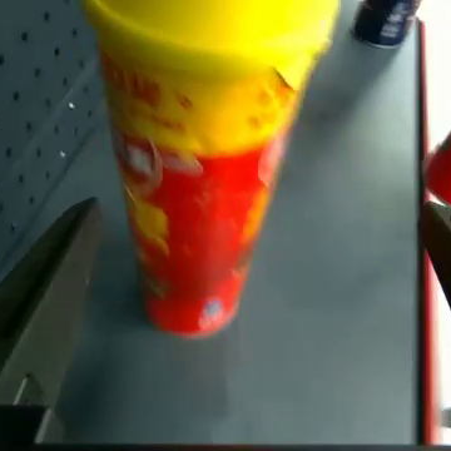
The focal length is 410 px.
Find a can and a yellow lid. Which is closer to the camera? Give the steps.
Can: pixel (381, 30), depth ≈ 44.6 cm
Yellow lid: pixel (223, 36), depth ≈ 9.4 cm
Compare the depths: 9.4 < 44.6
Closer to the camera: yellow lid
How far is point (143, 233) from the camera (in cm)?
17.3
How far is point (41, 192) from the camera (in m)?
0.308
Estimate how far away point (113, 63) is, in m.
0.109
